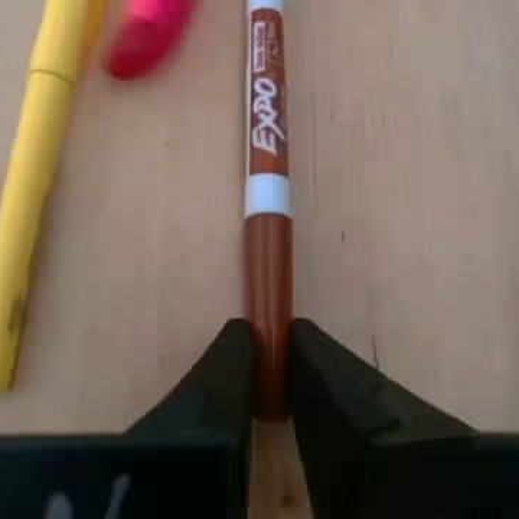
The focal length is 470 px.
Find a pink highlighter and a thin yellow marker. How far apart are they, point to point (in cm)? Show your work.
Pink highlighter: at (150, 30), depth ≈ 11.4 cm
Thin yellow marker: at (0, 330), depth ≈ 9.5 cm
Difference across the image ≈ 7.6 cm
Depth difference = 11.4 − 9.5 = 1.9 cm
Distance = √(difference across the image² + depth difference²) = √(7.6² + 1.9²) = 7.8 cm
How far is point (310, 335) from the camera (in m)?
0.094
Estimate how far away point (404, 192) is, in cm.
11.3
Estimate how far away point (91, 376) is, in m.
0.099
